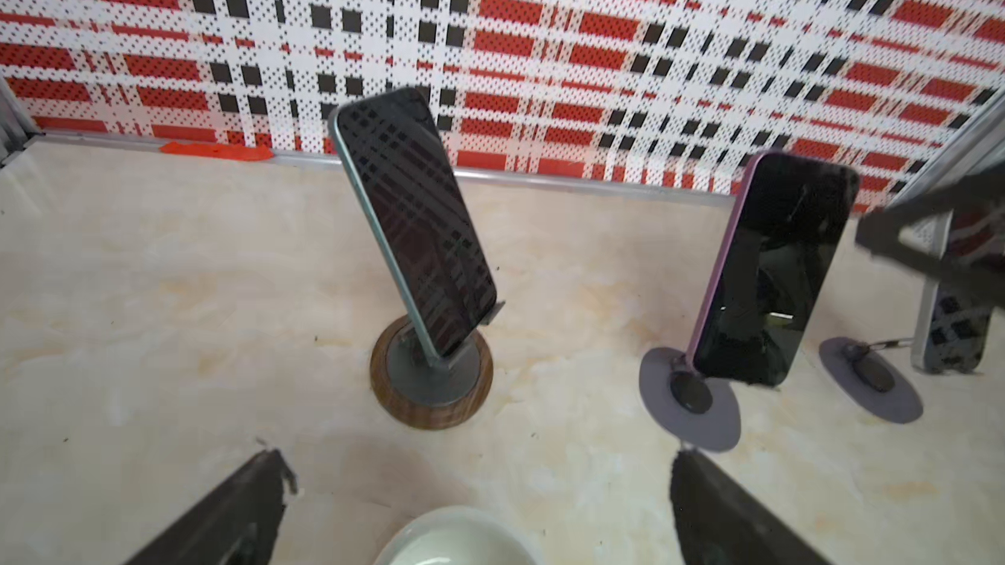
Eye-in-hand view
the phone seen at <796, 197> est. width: 7.3 centimeters
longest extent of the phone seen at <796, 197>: 14.8 centimeters
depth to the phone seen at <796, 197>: 25.3 centimeters
